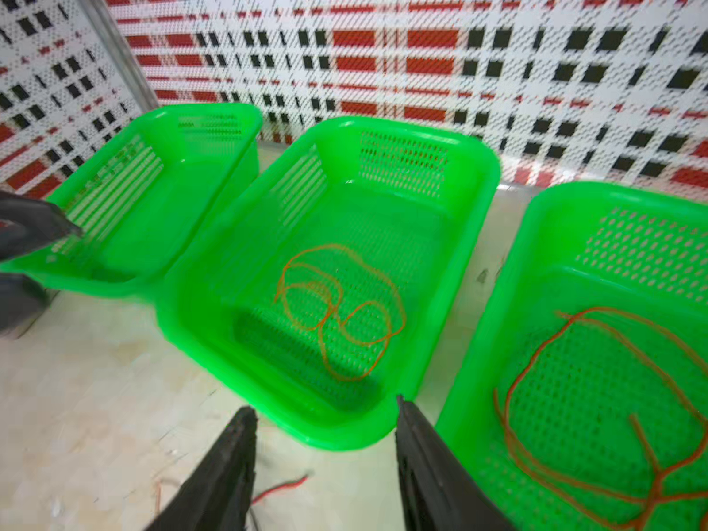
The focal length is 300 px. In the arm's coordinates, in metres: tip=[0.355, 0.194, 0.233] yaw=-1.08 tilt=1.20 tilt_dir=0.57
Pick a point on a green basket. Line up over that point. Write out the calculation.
Green basket: at (386, 189)
Where the gripper would land: (374, 504)
Offset right in the image ≈ 0.059 m
Offset up in the image ≈ 0.370 m
Image right, in the arm's axes = (cos(yaw), sin(yaw)) = (cos(-1.08), sin(-1.08)) = (0.471, -0.882)
Image up, in the arm's axes = (-sin(yaw), cos(yaw)) = (0.882, 0.471)
Move = offset right · image right + offset up · image up = 0.059 · (0.471, -0.882) + 0.370 · (0.882, 0.471) = (0.354, 0.122) m
New position = tip + move = (0.355, 0.194) + (0.354, 0.122) = (0.709, 0.316) m
Distance to move = √(0.354² + 0.122²) = 0.374 m
Lined up before the move (within 0.02 m)? 0.374 ≥ 0.02, so no
